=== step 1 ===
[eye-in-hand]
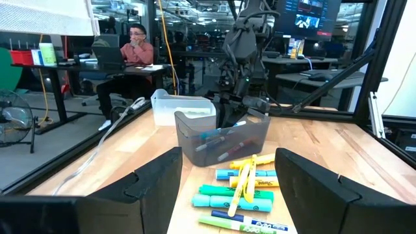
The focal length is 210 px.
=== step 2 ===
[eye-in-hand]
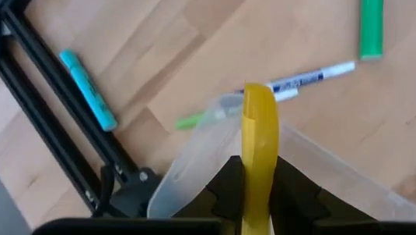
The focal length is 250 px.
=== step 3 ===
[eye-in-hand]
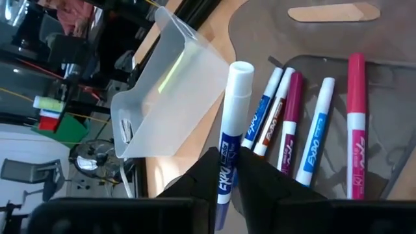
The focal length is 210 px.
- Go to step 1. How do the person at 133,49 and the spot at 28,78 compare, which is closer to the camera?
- the person at 133,49
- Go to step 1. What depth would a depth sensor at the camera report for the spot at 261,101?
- 0.41 m
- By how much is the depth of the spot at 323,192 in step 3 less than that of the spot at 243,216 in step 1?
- 0.14 m
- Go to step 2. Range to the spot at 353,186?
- 0.24 m
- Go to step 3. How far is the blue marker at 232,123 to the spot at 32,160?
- 4.14 m
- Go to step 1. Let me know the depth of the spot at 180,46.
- 3.46 m
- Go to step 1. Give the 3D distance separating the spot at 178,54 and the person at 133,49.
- 0.95 m
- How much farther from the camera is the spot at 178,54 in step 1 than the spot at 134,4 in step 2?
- 2.95 m
